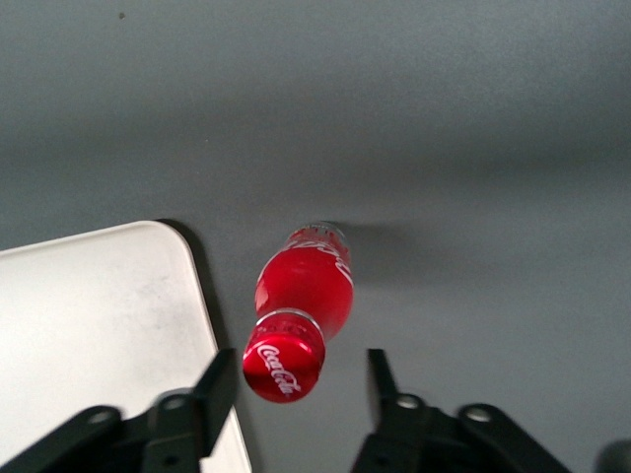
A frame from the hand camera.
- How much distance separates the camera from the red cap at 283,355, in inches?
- I'd say 5.0 inches.
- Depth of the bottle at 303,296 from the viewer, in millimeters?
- It's 160 millimeters away.
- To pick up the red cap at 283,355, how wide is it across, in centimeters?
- Close to 2.6 centimeters.
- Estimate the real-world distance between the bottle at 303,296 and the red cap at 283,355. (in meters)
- Somewhere around 0.038 meters.
